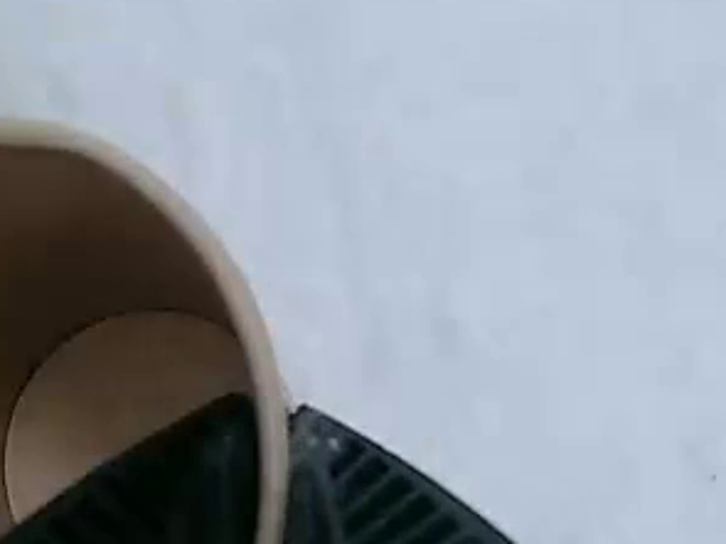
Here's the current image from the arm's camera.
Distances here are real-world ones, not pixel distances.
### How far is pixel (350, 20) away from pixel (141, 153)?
5.4 cm

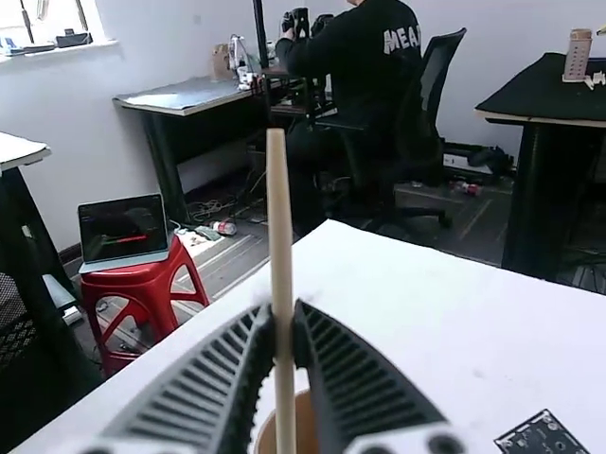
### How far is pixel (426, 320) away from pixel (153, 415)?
45.8 cm

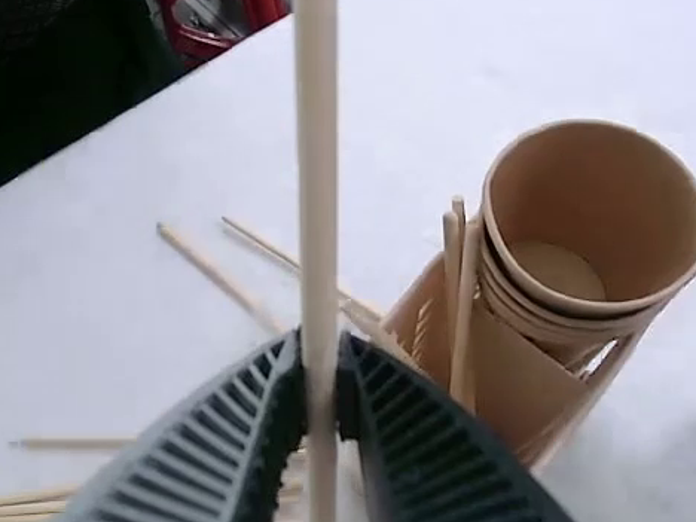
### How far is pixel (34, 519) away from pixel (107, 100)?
51.9 cm

